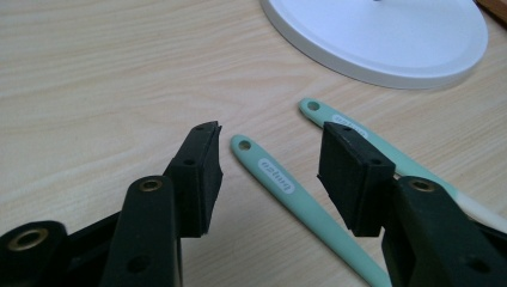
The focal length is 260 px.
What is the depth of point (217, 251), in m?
0.124
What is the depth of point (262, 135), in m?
0.159
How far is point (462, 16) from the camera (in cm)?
23.8
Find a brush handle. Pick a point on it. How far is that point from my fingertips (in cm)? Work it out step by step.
Where the fingertips would meet: at (265, 132), depth ≈ 10.8 cm
Brush handle: at (260, 163), depth ≈ 14.2 cm
Ahead = object depth - fingertip depth = 14.2 - 10.8 = 3.4 cm
Right of the fingertips ≈ -0.1 cm
Down from the fingertips ≈ 1.5 cm
Distance = √(ahead² + right² + down²) = √(3.4² + (-0.1)² + 1.5²) = 3.7 cm
